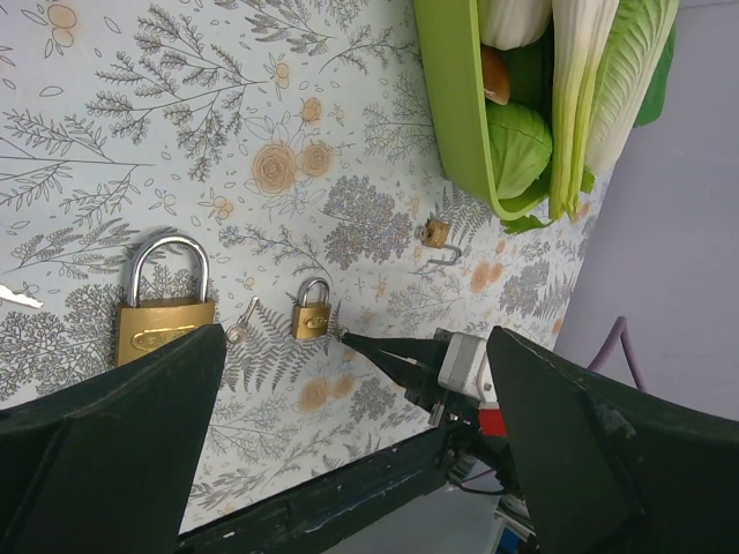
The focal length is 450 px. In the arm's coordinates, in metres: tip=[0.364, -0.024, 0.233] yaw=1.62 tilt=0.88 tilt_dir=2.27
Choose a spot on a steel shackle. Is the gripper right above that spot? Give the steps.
Steel shackle: pixel (159, 241)
Where the gripper would land: (130, 216)
Error right in the image: about 0.013 m
Error up in the image: about -0.019 m
Image right, in the arm's axes = (cos(yaw), sin(yaw)) = (cos(1.62), sin(1.62)) = (-0.049, 0.999)
Image up, in the arm's axes = (-sin(yaw), cos(yaw)) = (-0.999, -0.049)
Move = error right * image right + error up * image up = 0.013 * (-0.049, 0.999) + (-0.019) * (-0.999, -0.049) = (0.018, 0.014) m
Goal = tip + move = (0.364, -0.024) + (0.018, 0.014) = (0.382, -0.010) m
Distance to move = sqrt(0.018^2 + 0.014^2) = 0.023 m
Lined up (within 0.02 m)? 0.023 >= 0.02, so no
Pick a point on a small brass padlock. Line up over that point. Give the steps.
Small brass padlock: pixel (312, 316)
Where the gripper would land: (130, 216)
Error right in the image: about 0.136 m
Error up in the image: about -0.117 m
Image right, in the arm's axes = (cos(yaw), sin(yaw)) = (cos(1.62), sin(1.62)) = (-0.049, 0.999)
Image up, in the arm's axes = (-sin(yaw), cos(yaw)) = (-0.999, -0.049)
Move = error right * image right + error up * image up = 0.136 * (-0.049, 0.999) + (-0.117) * (-0.999, -0.049) = (0.110, 0.142) m
Goal = tip + move = (0.364, -0.024) + (0.110, 0.142) = (0.474, 0.118) m
Distance to move = sqrt(0.110^2 + 0.142^2) = 0.180 m
Already lined up (within 0.02 m)? 0.180 >= 0.02, so no
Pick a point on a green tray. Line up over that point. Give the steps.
Green tray: pixel (447, 23)
Where the gripper would land: (130, 216)
Error right in the image: about 0.242 m
Error up in the image: about 0.126 m
Image right, in the arm's axes = (cos(yaw), sin(yaw)) = (cos(1.62), sin(1.62)) = (-0.049, 0.999)
Image up, in the arm's axes = (-sin(yaw), cos(yaw)) = (-0.999, -0.049)
Move = error right * image right + error up * image up = 0.242 * (-0.049, 0.999) + 0.126 * (-0.999, -0.049) = (-0.138, 0.236) m
Goal = tip + move = (0.364, -0.024) + (-0.138, 0.236) = (0.226, 0.212) m
Distance to move = sqrt((-0.138)^2 + 0.236^2) = 0.273 m
Already lined up (within 0.02 m)? 0.273 >= 0.02, so no
